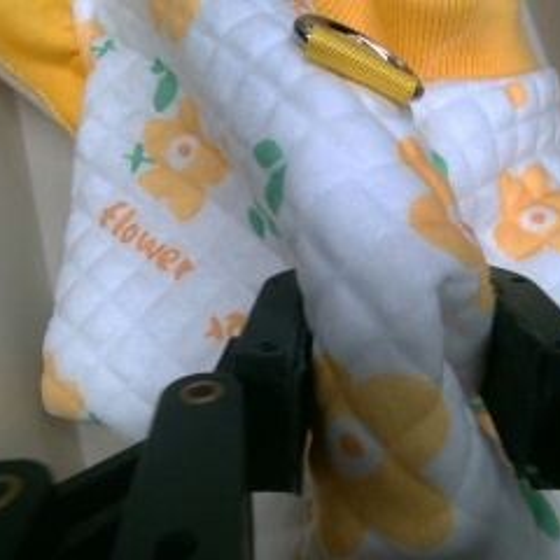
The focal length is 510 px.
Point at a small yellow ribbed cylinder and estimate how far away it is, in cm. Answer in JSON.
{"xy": [334, 52], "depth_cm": 7.1}
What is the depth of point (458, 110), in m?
0.119
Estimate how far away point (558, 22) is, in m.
0.163
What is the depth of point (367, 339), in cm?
6.1
